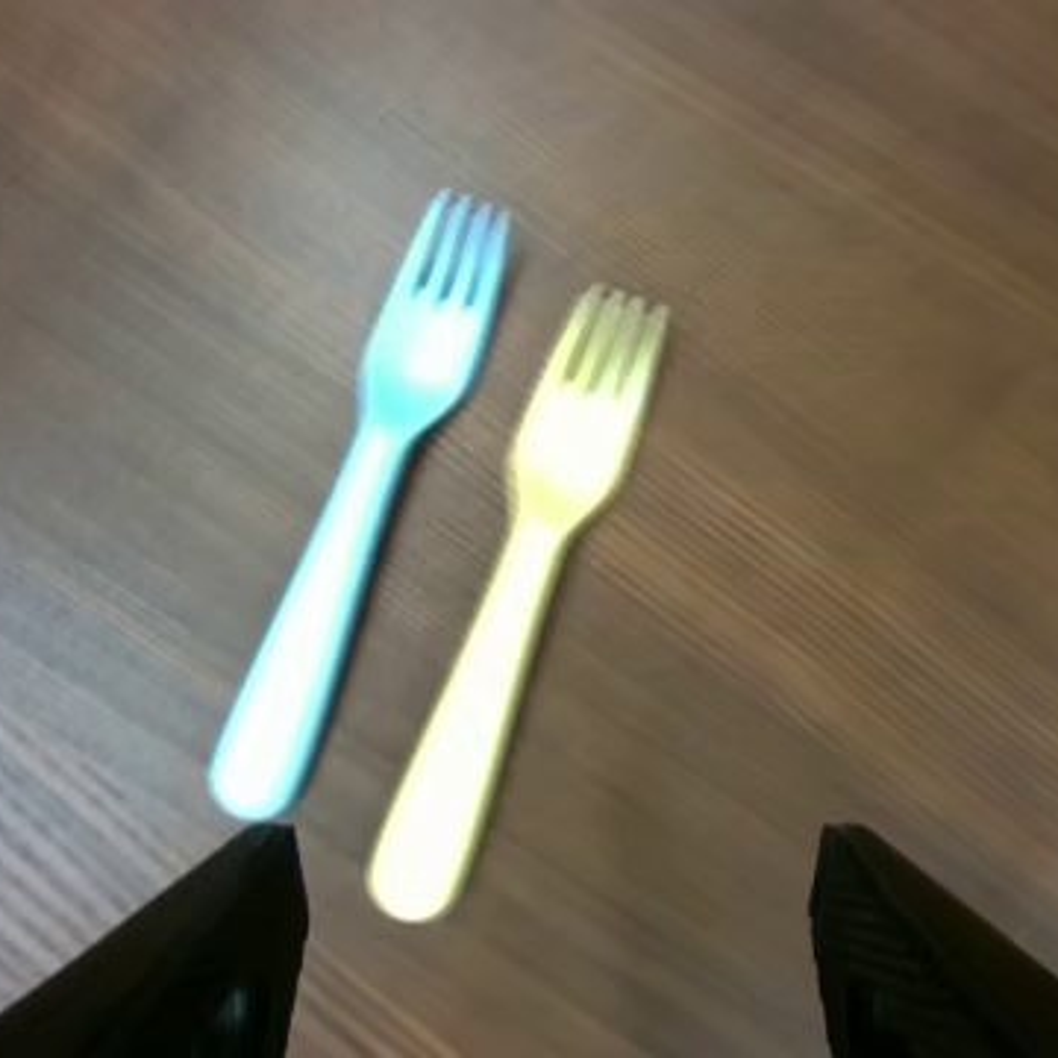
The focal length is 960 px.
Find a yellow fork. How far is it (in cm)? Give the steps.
Pixel: (521, 589)
Edge pixels: (388, 916), (632, 298)
Apparent size = √((632 − 388)² + (916 − 298)²) = 664 px
Physical size ≈ 16.5 cm
Distance from the camera = focal length × physical size / apparent size = 960 × 16.5 / 664 = 23.9 cm
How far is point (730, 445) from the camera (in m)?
0.237
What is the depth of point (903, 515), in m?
0.236
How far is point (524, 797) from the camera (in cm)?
24.2
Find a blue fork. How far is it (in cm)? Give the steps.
Pixel: (357, 515)
Edge pixels: (237, 818), (483, 205)
Apparent size = √((483 − 237)² + (818 − 205)²) = 661 px
Physical size ≈ 16.4 cm
Distance from the camera = focal length × physical size / apparent size = 960 × 16.4 / 661 = 23.8 cm
